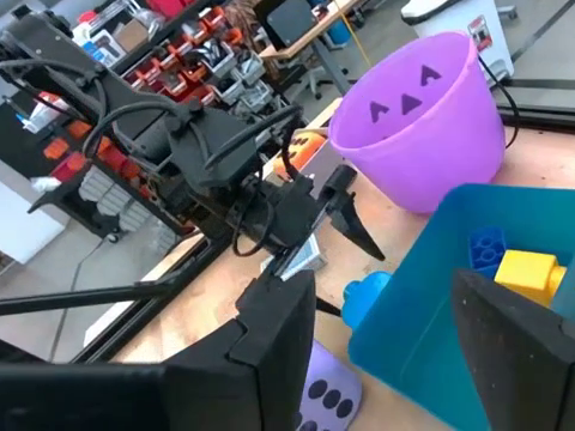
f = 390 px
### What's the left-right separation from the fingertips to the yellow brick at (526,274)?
12.5 cm right

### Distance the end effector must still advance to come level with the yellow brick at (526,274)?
around 15.9 cm

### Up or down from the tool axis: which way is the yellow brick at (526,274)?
down

